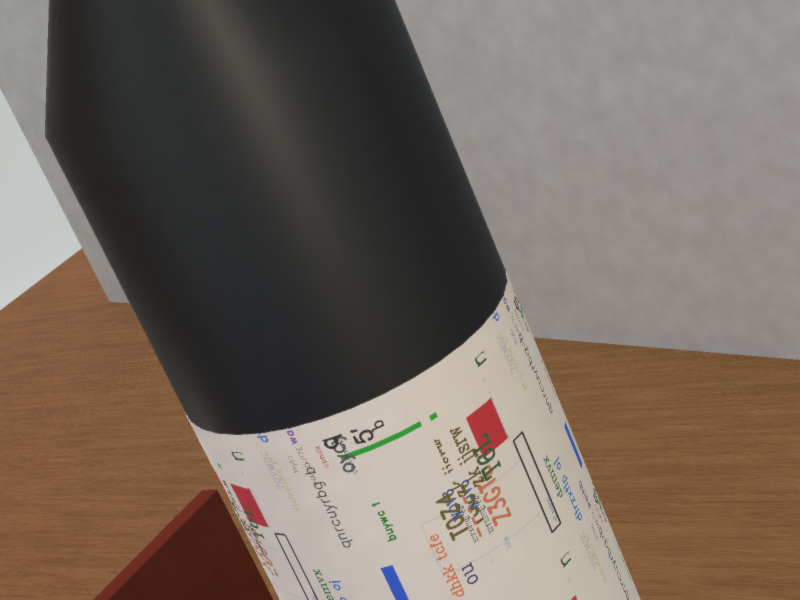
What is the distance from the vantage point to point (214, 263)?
0.358 meters

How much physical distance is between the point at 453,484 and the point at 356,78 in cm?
9.8

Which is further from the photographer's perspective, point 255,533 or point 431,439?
point 255,533

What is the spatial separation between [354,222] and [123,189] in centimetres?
5.1

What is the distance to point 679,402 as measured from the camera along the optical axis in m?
3.546

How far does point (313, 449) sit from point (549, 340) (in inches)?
146.99

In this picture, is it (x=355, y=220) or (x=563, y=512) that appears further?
(x=563, y=512)

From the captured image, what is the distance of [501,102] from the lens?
3.741 m

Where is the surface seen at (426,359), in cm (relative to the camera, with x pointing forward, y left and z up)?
(37.2, -0.6, -1.4)

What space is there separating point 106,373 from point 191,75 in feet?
16.068

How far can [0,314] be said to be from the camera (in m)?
6.211

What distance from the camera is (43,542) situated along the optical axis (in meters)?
4.194

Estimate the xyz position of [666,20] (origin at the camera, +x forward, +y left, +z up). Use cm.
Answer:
(325.5, -53.3, 55.9)

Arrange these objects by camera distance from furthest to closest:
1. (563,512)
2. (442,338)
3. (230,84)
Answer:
(563,512), (442,338), (230,84)

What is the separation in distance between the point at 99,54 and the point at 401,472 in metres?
0.116

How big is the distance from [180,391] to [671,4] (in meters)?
2.956

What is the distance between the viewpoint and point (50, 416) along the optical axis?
500.3cm

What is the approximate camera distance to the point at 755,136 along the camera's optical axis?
3254mm

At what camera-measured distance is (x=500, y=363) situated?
387mm

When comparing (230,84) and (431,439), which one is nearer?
(230,84)

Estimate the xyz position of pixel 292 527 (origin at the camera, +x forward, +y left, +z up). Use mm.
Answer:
(389, 26, -54)

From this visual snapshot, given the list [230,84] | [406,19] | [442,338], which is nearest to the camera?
[230,84]

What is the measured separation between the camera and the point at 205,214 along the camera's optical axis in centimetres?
35.3
